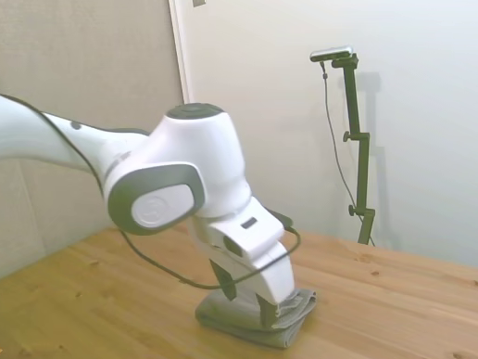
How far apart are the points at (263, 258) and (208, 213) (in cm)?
8.5
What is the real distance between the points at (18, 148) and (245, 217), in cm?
28.5
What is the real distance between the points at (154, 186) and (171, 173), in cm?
2.5
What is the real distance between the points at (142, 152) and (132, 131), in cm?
11.1
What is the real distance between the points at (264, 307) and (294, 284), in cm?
7.3
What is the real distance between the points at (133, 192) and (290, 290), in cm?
23.6
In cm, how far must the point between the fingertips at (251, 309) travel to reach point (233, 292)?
4.2
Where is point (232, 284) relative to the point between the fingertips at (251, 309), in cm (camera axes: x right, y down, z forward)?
-2.9, -3.3, 2.1
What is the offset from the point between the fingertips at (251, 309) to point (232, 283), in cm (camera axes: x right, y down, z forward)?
-3.0, -3.5, 1.9
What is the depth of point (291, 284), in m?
0.462
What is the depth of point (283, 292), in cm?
45.6
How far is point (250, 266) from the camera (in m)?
0.477
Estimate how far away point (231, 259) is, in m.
0.510
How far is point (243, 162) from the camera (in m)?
0.454
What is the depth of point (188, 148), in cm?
41.2
